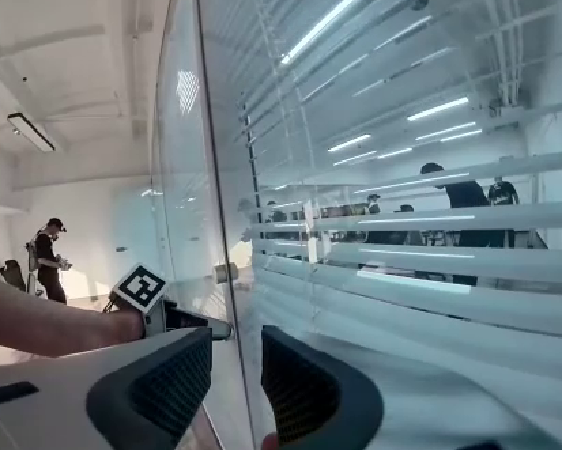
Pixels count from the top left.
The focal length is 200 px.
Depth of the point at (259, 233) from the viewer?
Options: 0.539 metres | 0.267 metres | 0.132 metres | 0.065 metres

0.267 metres

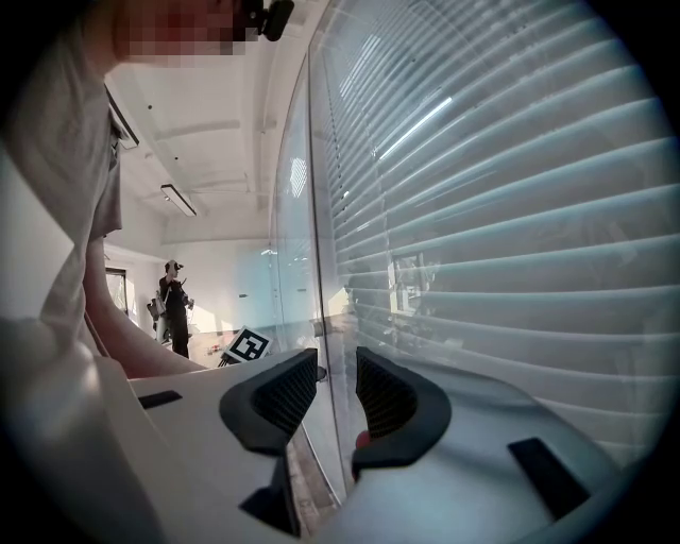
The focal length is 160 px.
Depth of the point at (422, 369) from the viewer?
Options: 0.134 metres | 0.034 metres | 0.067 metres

0.134 metres

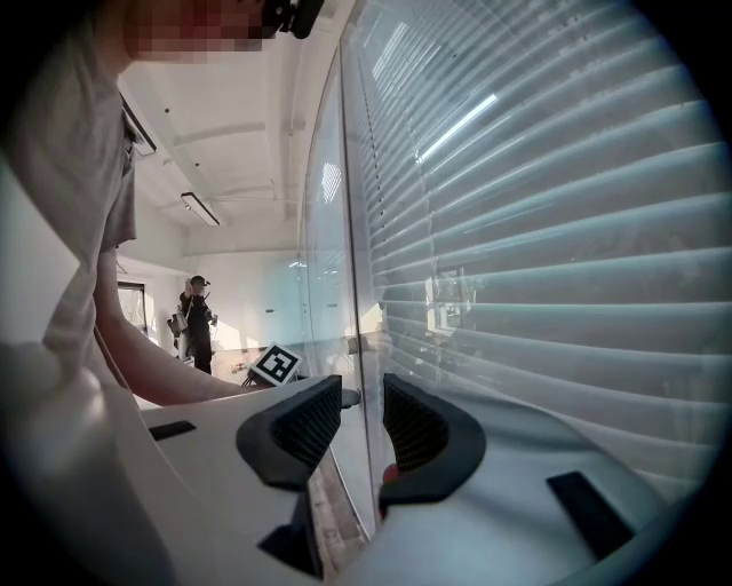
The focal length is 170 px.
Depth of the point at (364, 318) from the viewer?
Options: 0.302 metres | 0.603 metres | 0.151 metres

0.302 metres

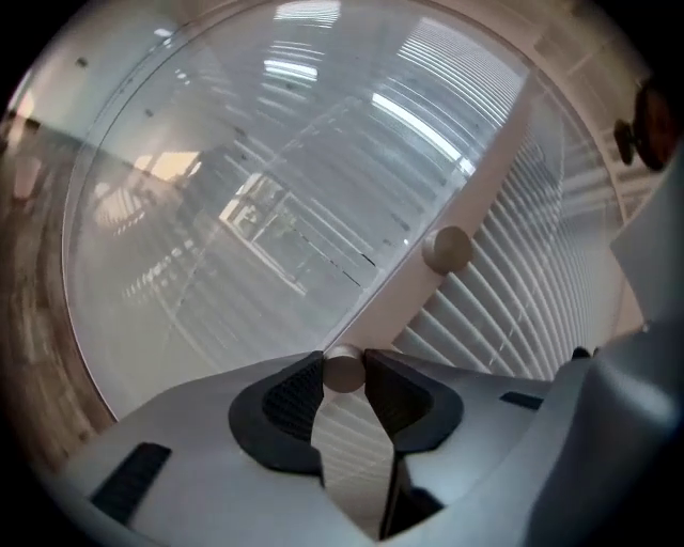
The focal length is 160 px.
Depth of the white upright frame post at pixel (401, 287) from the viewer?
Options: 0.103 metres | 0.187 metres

0.103 metres

